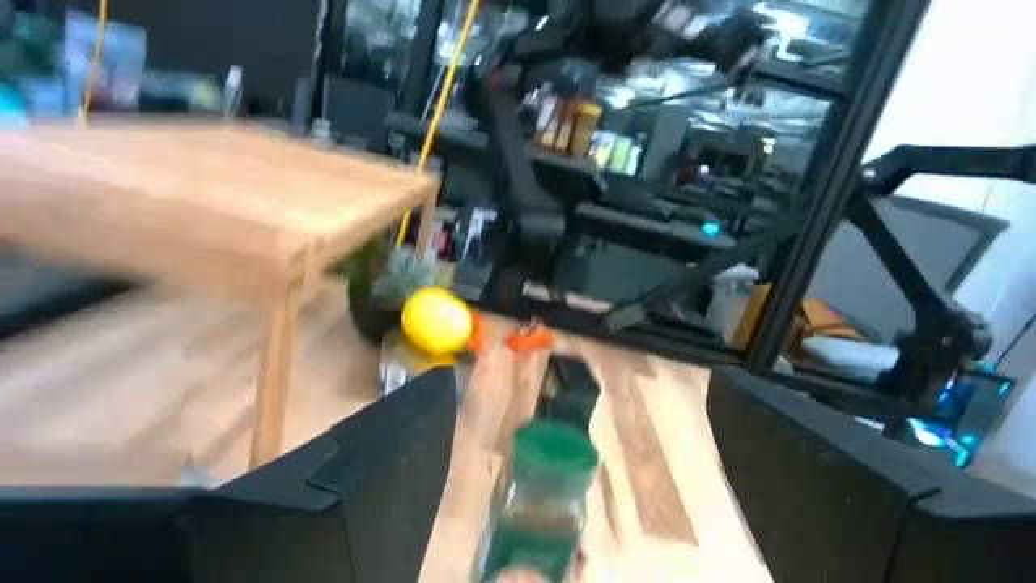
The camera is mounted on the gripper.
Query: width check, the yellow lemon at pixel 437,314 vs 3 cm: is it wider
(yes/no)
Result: yes
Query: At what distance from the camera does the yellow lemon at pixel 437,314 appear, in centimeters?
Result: About 46 cm.
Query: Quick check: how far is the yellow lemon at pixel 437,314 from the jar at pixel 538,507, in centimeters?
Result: Straight line: 24 cm.
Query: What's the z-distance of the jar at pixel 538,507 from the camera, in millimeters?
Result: Maybe 252 mm.
